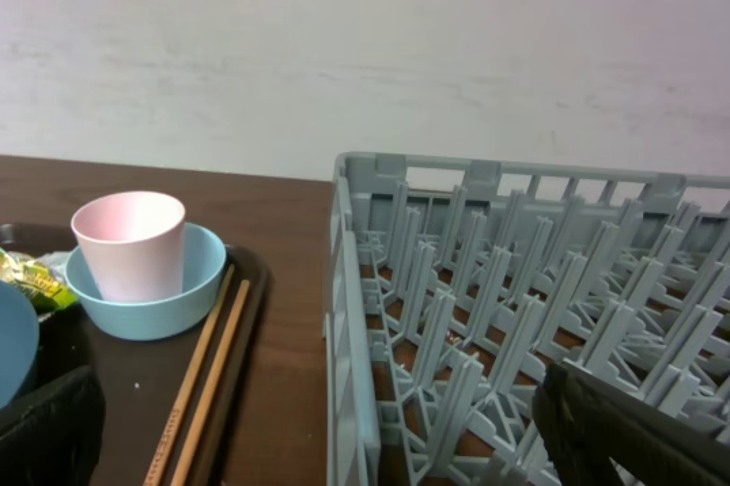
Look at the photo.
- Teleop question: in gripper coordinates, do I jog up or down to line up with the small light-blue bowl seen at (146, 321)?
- Down
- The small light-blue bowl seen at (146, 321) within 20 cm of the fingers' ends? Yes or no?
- No
